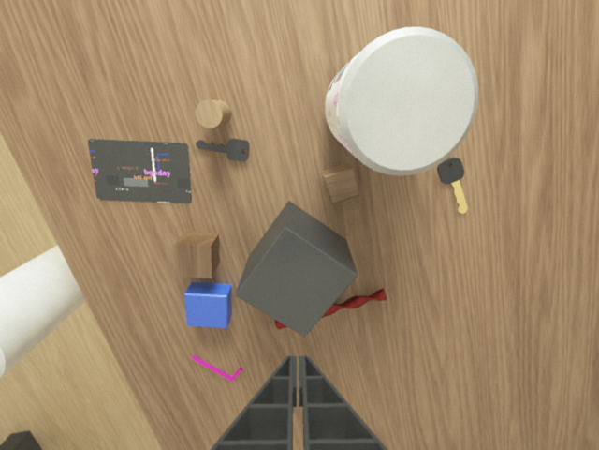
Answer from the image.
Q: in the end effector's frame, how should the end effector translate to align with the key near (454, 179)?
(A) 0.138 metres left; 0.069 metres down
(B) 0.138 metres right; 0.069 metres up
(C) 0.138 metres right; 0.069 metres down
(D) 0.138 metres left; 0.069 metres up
B
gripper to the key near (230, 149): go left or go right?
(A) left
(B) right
A
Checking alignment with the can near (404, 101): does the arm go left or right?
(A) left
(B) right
B
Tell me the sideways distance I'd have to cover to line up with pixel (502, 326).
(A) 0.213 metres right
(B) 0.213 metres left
A
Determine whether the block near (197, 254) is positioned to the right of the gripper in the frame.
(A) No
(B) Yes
A
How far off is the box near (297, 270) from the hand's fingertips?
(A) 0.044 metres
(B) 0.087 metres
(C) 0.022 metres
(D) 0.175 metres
B
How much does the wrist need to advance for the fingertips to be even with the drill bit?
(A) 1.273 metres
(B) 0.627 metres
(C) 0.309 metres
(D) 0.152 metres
D
